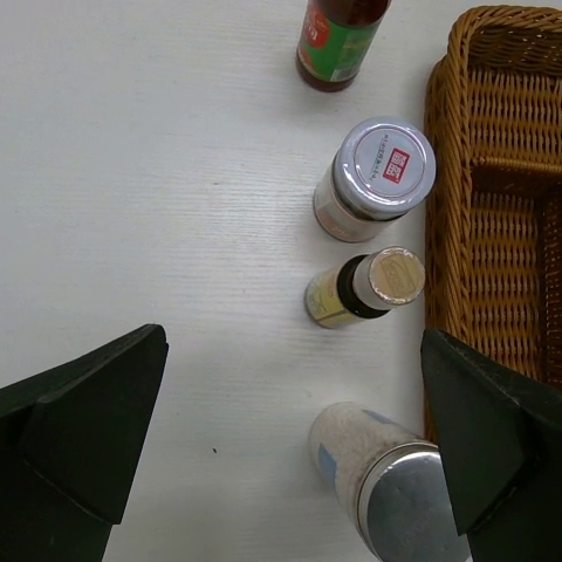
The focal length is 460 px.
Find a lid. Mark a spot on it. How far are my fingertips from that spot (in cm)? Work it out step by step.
Where the fingertips would meet: pixel (290, 337), depth ≈ 14.9 cm
Lid: pixel (384, 164), depth ≈ 27.8 cm
Ahead = object depth - fingertip depth = 27.8 - 14.9 = 12.9 cm
Right of the fingertips ≈ 5.2 cm
Down from the fingertips ≈ -9.0 cm
Straight-line distance = √(ahead² + right² + down²) = √(12.9² + 5.2² + (-9.0)²) = 16.6 cm
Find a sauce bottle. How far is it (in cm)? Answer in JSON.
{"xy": [341, 28], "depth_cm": 30.1}
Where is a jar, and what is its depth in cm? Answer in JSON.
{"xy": [375, 283], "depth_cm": 21.1}
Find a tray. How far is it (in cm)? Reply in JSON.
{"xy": [559, 110], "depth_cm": 40.4}
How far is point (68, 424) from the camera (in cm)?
9.3
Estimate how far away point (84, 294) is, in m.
0.332
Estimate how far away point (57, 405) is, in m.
0.089
